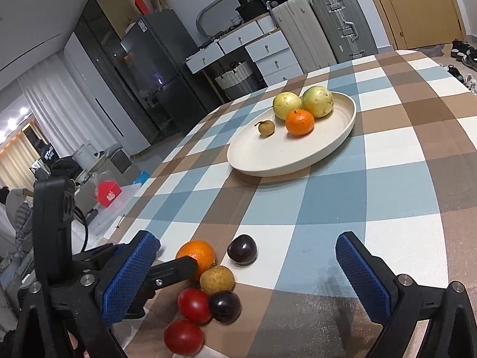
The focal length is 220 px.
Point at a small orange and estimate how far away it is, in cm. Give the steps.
Location: (300, 121)
Edge pixels: (285, 122), (314, 122)
Apparent size = 314 − 285 = 29 px
True size ≈ 4.1 cm
Depth = focal length × true size / apparent size = 220 × 4.1 / 29 = 31.1 cm
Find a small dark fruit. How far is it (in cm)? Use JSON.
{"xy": [242, 250], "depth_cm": 18.0}
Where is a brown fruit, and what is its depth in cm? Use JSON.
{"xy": [218, 278], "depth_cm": 16.0}
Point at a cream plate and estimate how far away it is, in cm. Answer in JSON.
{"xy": [280, 153], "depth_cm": 30.1}
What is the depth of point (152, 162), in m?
2.812
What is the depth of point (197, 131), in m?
0.655
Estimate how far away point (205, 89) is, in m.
2.256
